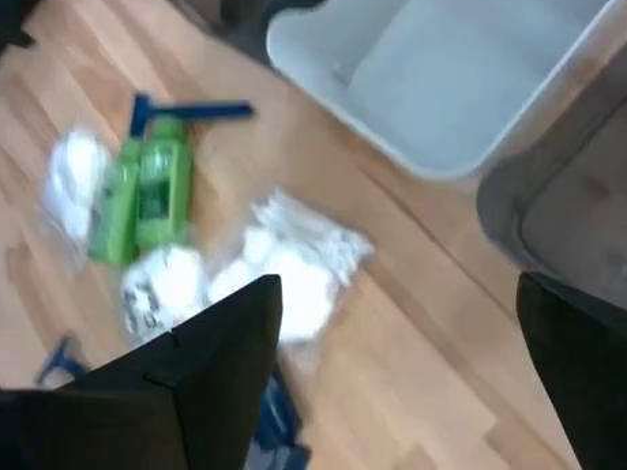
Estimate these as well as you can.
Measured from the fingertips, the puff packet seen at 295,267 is 17 centimeters away.
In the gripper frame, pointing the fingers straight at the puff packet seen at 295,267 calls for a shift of 5 centimeters to the left and 6 centimeters down.
